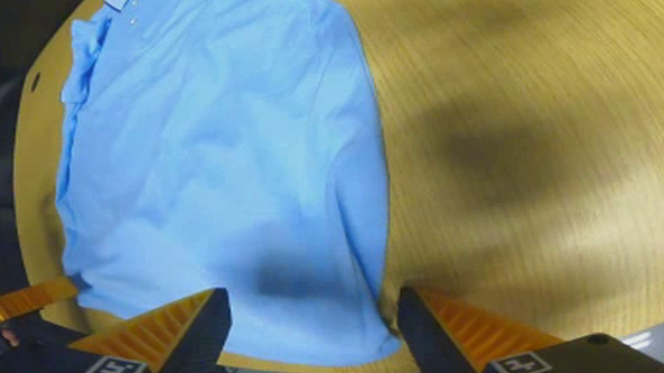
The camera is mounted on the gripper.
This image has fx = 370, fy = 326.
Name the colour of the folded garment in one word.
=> Blue
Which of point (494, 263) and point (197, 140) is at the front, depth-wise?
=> point (494, 263)
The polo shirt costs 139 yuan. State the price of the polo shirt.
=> 139 yuan
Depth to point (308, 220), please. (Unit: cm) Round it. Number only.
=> 19
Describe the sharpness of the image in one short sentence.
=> The image is somewhat soft and blurry, with little fine detail.
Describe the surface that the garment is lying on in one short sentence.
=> It is lying on a tan, wood-grained tabletop with a curved edge.
